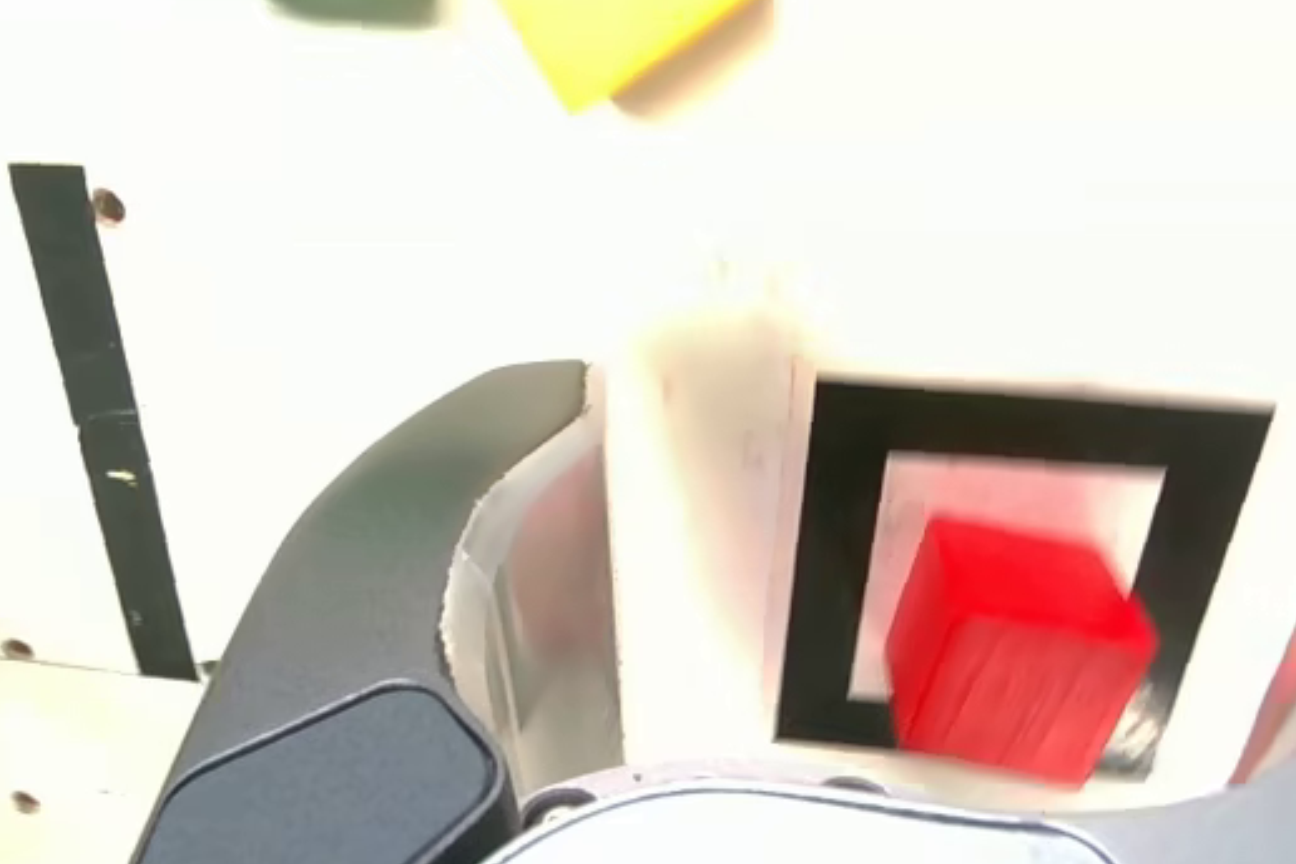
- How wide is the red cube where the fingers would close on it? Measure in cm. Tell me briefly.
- 5.5 centimetres, roughly.
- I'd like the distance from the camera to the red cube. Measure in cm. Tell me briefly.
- Roughly 20.2 centimetres.
